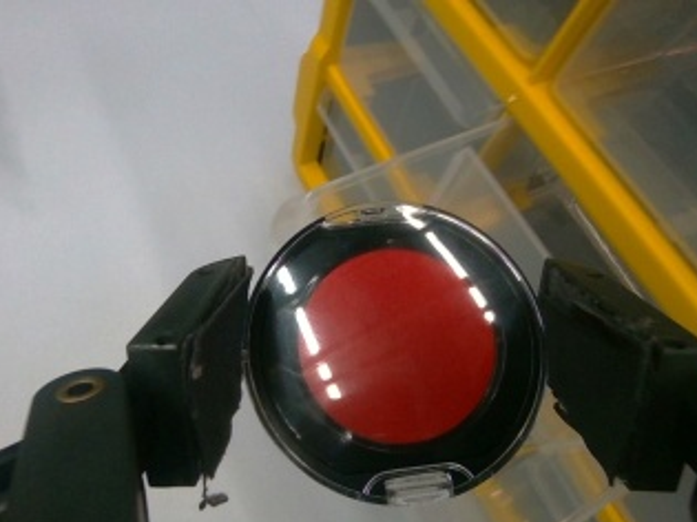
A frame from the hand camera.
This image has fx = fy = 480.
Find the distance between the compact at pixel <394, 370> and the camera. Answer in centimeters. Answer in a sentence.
The z-distance from the camera to the compact at pixel <394, 370> is 8.1 cm.
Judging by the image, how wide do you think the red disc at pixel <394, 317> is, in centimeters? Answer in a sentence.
The physical width of the red disc at pixel <394, 317> comes out to 3.4 cm.
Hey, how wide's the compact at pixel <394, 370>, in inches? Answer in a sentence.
The width of the compact at pixel <394, 370> is 2.0 in.
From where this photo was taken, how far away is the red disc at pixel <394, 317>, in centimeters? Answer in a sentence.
The camera sees the red disc at pixel <394, 317> at a depth of 8.5 cm.
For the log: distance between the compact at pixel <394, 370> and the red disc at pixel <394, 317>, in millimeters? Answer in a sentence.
The direct distance between the compact at pixel <394, 370> and the red disc at pixel <394, 317> works out to 9 mm.
